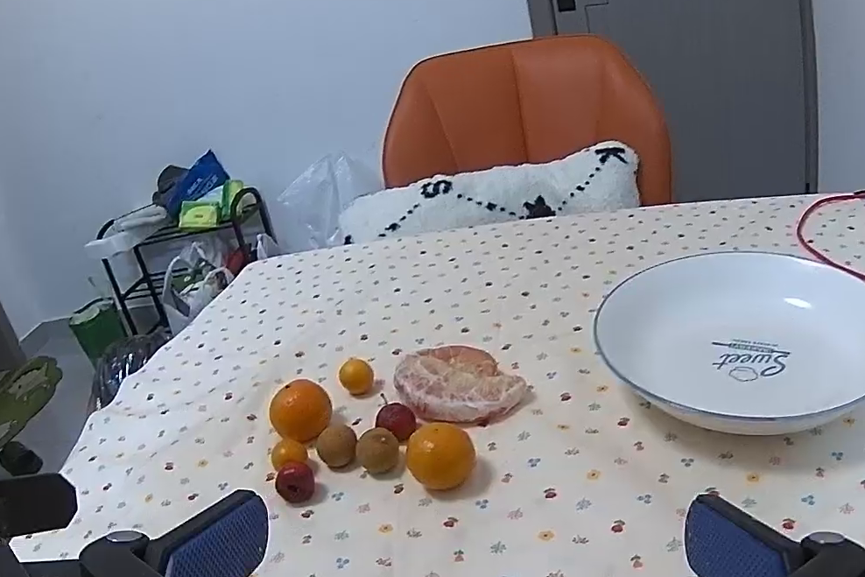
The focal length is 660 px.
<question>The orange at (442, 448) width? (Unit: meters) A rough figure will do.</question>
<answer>0.04m</answer>
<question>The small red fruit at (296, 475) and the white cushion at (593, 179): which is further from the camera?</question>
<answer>the white cushion</answer>
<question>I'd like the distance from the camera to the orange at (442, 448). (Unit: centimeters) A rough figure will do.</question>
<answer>35cm</answer>
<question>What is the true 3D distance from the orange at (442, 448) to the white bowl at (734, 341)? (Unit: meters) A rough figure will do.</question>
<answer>0.22m</answer>
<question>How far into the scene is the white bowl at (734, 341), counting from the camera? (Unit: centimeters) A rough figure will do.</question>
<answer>43cm</answer>
